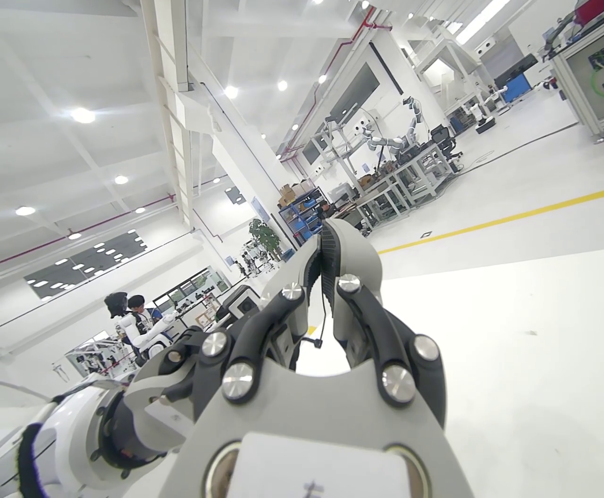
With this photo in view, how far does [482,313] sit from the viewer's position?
0.361 meters

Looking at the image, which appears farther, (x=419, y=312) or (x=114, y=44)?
(x=114, y=44)

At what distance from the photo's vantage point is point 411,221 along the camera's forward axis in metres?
3.417

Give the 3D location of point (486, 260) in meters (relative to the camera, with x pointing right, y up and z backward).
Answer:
(1.254, -0.206, -1.581)

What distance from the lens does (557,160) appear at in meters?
2.273

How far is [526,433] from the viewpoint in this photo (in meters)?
0.211

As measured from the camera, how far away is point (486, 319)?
349 mm

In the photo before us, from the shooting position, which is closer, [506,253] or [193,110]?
[506,253]

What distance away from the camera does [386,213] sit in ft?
15.150

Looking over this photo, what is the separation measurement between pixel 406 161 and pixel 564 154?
202.6 centimetres

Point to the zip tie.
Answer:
(324, 311)

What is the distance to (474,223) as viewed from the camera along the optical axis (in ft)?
7.190

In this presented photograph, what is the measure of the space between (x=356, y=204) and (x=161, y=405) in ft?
14.205

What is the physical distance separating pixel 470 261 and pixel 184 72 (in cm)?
732.5

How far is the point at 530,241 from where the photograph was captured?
1493 millimetres

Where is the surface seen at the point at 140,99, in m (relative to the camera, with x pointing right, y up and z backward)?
(-5.695, 4.241, -6.688)

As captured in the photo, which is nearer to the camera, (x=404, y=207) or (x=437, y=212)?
(x=437, y=212)

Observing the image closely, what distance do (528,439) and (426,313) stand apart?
0.233 metres
